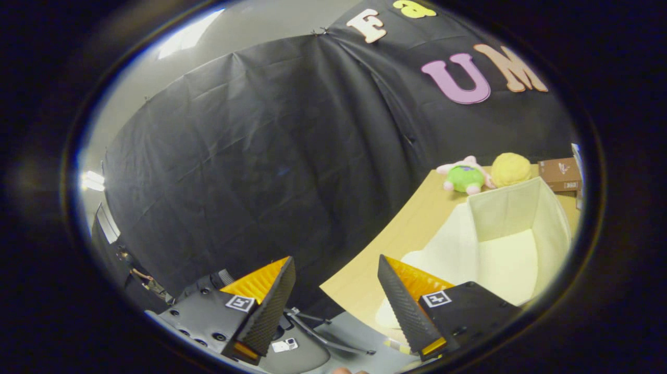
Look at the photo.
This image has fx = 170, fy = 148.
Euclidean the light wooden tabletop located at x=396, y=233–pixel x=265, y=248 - 22.7 inches
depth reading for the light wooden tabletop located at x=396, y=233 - 20.8 inches
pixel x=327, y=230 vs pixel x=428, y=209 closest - pixel x=428, y=209
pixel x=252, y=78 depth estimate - 22.8 inches
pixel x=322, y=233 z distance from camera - 34.1 inches
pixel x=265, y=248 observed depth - 28.0 inches
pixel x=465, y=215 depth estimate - 16.5 inches
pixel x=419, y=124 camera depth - 34.2 inches
